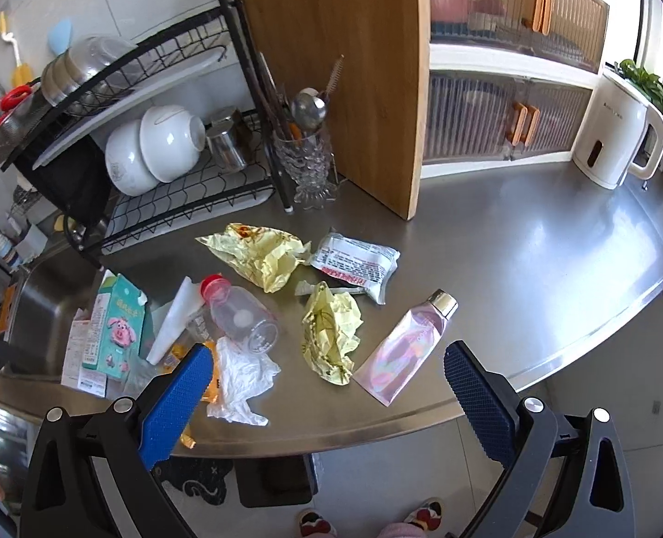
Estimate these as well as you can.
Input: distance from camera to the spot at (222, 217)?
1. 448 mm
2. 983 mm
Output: 1
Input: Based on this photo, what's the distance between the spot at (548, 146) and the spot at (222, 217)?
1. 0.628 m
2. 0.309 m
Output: 1
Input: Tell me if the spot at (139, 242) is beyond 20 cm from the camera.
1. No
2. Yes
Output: 2
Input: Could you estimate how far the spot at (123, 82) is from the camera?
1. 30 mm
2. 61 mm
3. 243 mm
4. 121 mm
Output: 3
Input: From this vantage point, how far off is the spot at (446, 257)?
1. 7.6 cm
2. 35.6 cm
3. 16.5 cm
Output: 2
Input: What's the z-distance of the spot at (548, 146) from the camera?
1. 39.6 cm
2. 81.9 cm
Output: 1
